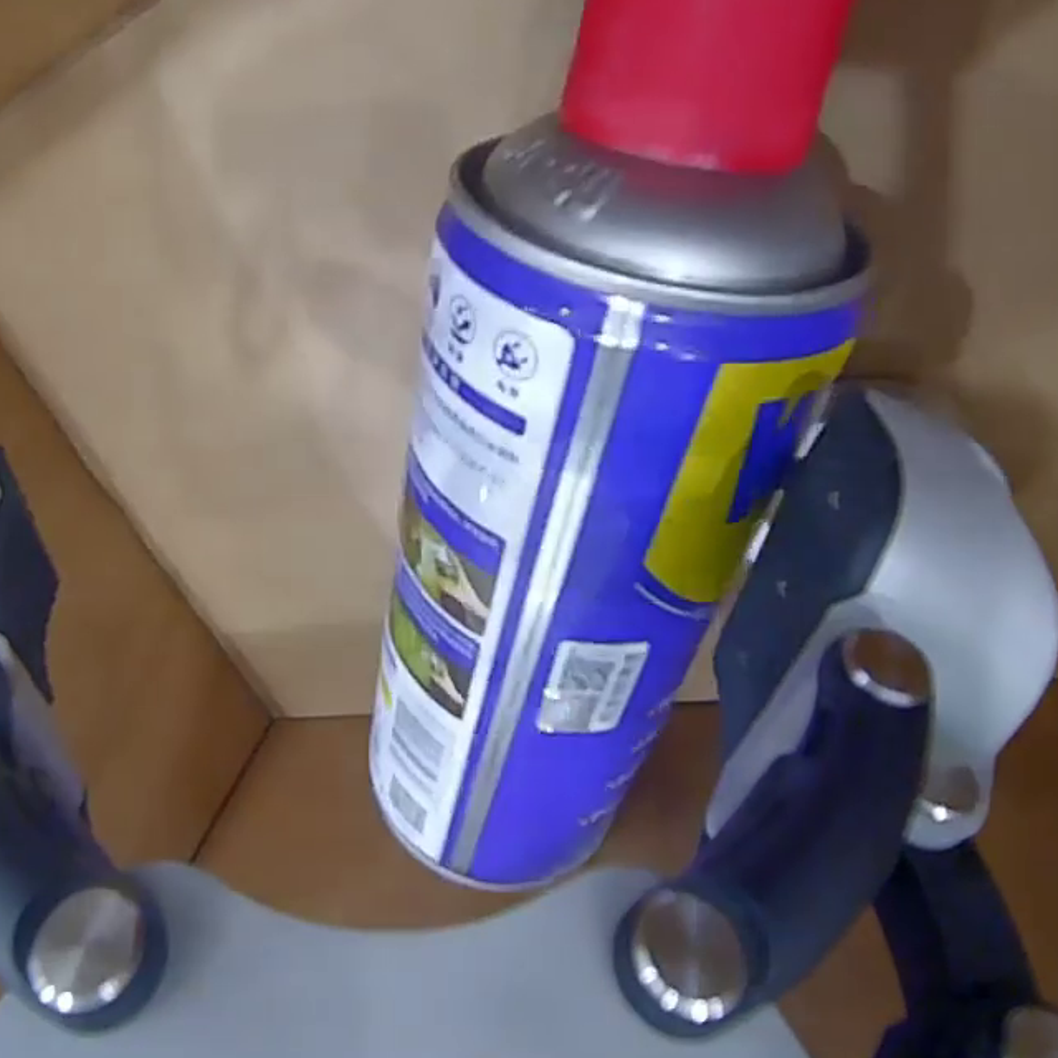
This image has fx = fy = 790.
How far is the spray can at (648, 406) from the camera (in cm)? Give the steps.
Physical span ≈ 5.5 cm
Opposite edges: (420, 378), (810, 427)
Span in the image = √((810 - 420)² + (427 - 378)²) = 393 px
Distance = focal length · physical span / span in the image = 790 · 5.5 / 393 = 11.1 cm
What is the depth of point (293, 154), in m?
0.173
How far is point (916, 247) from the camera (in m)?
0.139
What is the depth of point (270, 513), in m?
0.238
